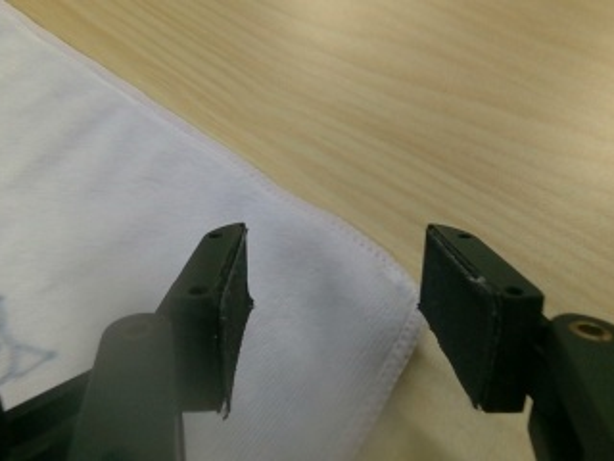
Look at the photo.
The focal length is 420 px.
the surface at column 10, row 118 compared to the surface at column 284, row 269, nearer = surface at column 284, row 269
camera-to-surface at column 557, row 333 distance (cm) = 6.5
range to the surface at column 18, row 239 (cm) = 14.2
the surface at column 284, row 166 distance from lens (cm) = 15.6
lens-to-surface at column 323, row 56 distance (cm) = 18.4
the surface at column 70, row 363 depth (cm) = 12.1
